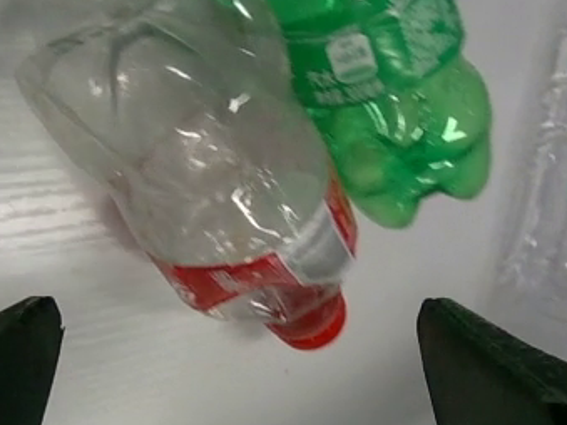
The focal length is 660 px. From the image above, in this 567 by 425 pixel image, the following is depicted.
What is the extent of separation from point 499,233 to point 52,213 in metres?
0.245

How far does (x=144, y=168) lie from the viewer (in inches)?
5.95

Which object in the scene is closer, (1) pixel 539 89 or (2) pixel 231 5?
(2) pixel 231 5

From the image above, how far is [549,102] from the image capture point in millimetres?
335

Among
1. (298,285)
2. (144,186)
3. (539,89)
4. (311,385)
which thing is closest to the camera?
(144,186)

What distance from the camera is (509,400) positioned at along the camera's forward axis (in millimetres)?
95

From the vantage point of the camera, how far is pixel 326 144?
0.660 feet

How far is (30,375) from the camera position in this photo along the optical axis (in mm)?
129

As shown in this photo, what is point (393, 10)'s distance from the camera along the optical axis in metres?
0.169

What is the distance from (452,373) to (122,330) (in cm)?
13.5

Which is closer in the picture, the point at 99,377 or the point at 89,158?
the point at 89,158

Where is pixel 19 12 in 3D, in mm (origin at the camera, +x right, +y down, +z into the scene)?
(-69, -52, 169)

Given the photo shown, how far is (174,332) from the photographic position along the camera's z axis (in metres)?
0.240

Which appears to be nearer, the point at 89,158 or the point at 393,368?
the point at 89,158

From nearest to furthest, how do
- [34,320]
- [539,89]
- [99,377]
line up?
[34,320] < [99,377] < [539,89]

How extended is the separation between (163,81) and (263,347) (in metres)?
0.160

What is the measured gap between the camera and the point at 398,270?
12.30 inches

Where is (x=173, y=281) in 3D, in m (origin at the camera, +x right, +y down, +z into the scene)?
(-0.032, 0.020, 0.191)

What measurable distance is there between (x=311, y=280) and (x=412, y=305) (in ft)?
0.496

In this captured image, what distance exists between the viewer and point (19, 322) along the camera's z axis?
124 millimetres

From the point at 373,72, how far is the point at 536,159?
0.661 ft

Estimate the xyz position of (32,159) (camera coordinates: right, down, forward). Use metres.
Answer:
(-0.071, -0.015, 0.184)

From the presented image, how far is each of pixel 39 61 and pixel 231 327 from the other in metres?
0.146
